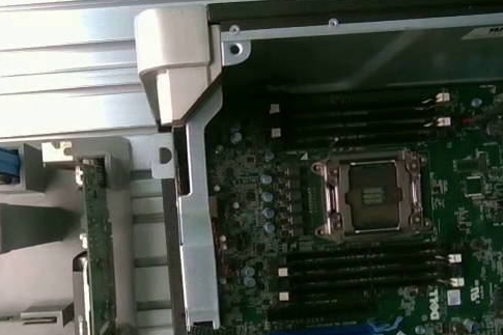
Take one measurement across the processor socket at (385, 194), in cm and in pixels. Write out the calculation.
Real size: about 8.6 cm
Opposite edges: (325, 199), (421, 192)
Apparent size = sqrt((421 - 325)^2 + (199 - 192)^2) = 96 px
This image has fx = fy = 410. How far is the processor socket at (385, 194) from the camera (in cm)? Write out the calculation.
Distance = focal length * real size / apparent size = 410 * 8.6 / 96 = 36.7 cm
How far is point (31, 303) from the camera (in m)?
0.363
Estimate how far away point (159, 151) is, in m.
0.220
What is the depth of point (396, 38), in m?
0.249
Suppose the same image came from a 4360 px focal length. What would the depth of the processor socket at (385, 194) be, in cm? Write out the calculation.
Distance = focal length * real size / apparent size = 4360 * 8.6 / 96 = 390.6 cm
